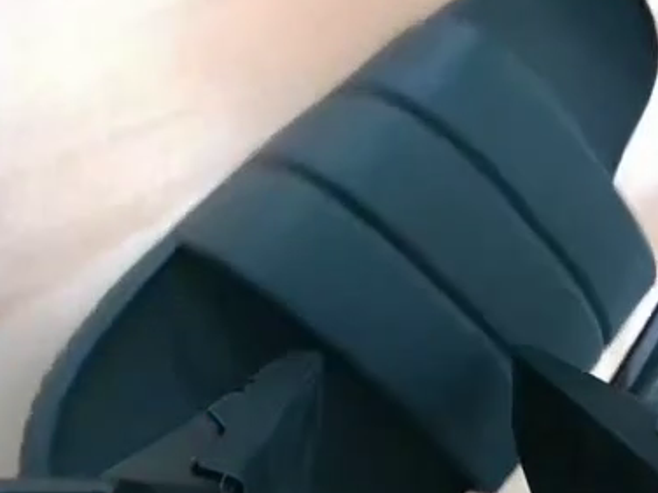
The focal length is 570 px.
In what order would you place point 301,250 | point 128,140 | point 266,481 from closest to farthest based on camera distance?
1. point 266,481
2. point 301,250
3. point 128,140

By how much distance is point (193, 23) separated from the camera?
0.512 ft

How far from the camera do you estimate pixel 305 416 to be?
3.39 inches

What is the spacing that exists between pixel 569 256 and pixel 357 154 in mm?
60

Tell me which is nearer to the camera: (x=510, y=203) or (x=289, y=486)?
(x=289, y=486)

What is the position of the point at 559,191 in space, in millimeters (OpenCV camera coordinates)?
(58, -14, 140)

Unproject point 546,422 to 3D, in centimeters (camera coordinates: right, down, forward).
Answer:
(3.4, 2.7, 8.4)

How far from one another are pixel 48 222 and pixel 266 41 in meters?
0.078

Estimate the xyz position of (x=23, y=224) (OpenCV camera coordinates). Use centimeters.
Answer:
(-6.5, -0.5, 12.7)

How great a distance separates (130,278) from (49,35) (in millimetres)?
59

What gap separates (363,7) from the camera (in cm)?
18.7

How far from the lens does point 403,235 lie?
4.84 inches

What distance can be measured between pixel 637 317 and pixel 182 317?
0.194m

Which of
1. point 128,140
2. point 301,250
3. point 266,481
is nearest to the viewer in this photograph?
point 266,481

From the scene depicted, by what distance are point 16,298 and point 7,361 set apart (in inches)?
0.51

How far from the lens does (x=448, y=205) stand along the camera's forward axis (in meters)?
0.128

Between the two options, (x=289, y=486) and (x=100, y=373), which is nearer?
(x=289, y=486)

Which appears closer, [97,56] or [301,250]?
[301,250]

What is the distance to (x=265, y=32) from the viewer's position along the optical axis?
0.166 meters

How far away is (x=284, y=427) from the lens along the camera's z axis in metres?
0.074

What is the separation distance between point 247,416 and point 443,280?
0.212ft

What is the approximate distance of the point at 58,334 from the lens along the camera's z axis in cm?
12.6

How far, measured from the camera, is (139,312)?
0.128 m
